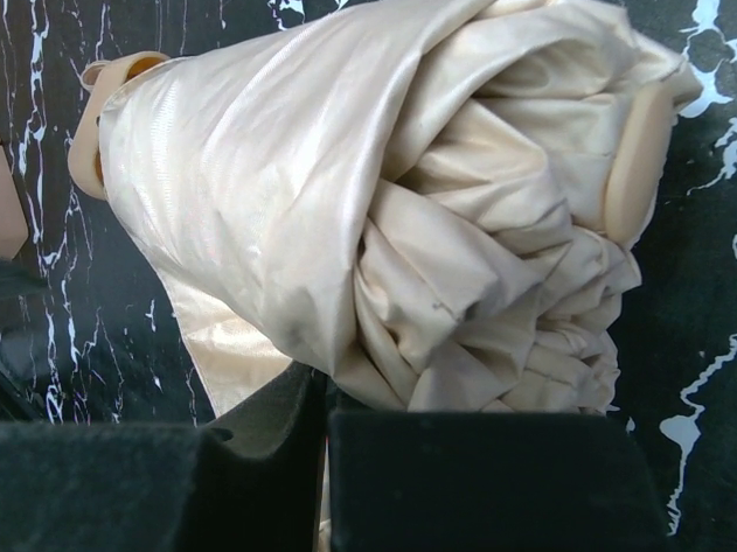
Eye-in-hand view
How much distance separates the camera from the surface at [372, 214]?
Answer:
The surface at [372, 214] sits about 3.0 in away.
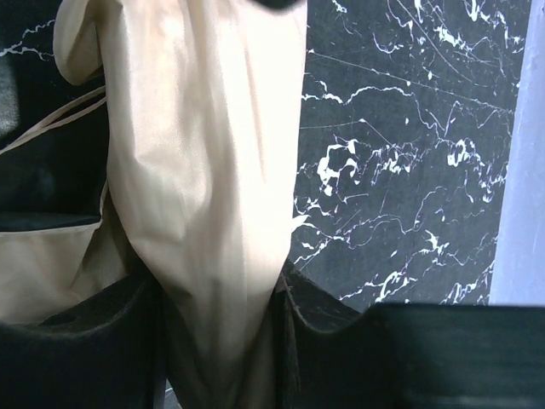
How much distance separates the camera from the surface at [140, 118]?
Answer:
The surface at [140, 118] sits about 3.2 in away.
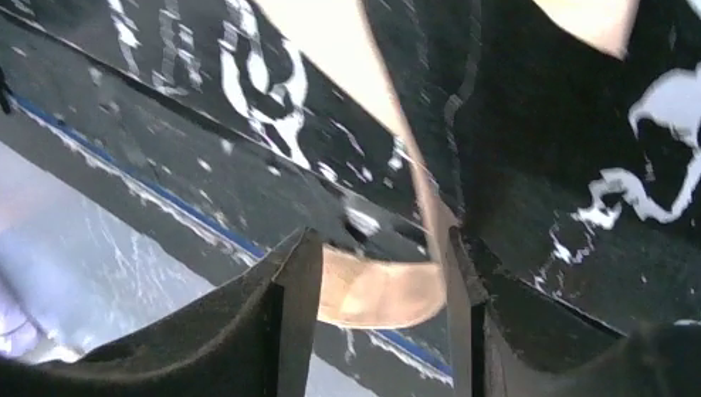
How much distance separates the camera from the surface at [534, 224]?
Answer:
The surface at [534, 224] sits about 6.9 in away.
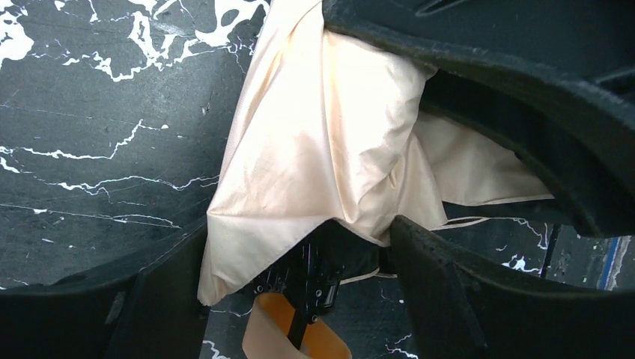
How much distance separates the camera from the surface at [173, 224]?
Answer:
The surface at [173, 224] sits about 5.7 in away.
